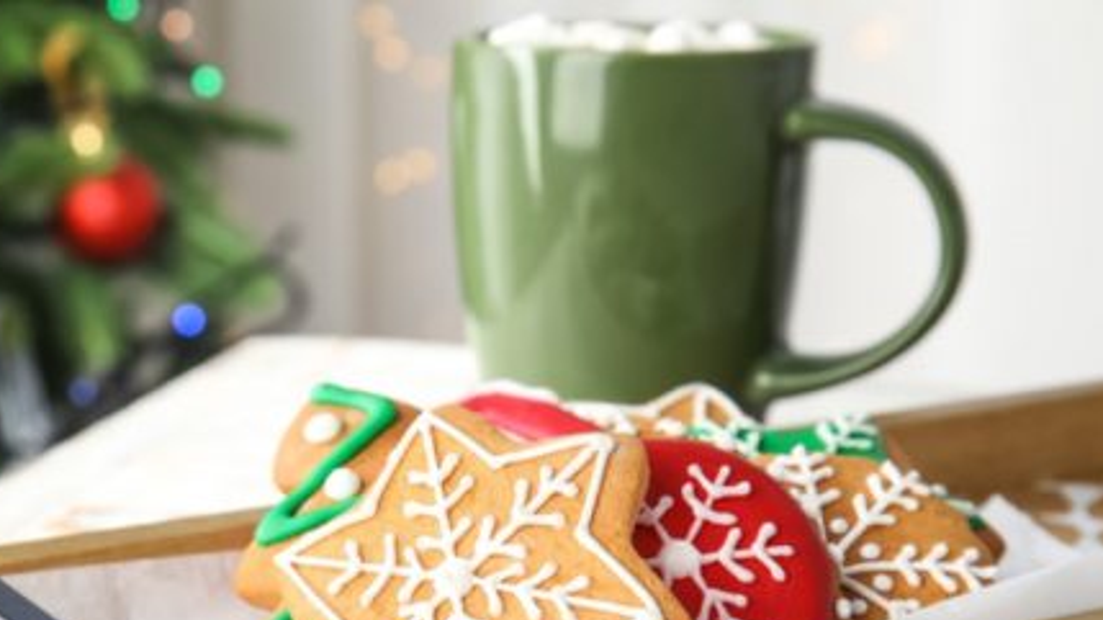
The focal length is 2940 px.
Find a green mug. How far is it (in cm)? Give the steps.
Position in the image: (656, 217)
Opposite edges: (456, 191), (965, 253)
Span in pixels = sqrt((965 - 456)^2 + (253 - 191)^2) = 513 px
True span: about 14.3 cm
Distance from the camera = focal length * true span / span in pixels = 2940 * 14.3 / 513 = 82.0 cm
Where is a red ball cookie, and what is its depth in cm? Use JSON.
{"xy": [734, 554], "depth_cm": 58.9}
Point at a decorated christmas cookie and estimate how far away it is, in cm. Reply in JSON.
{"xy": [476, 590], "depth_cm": 57.3}
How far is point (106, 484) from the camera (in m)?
0.840
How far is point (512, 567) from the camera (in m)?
0.572
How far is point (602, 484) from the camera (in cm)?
57.8
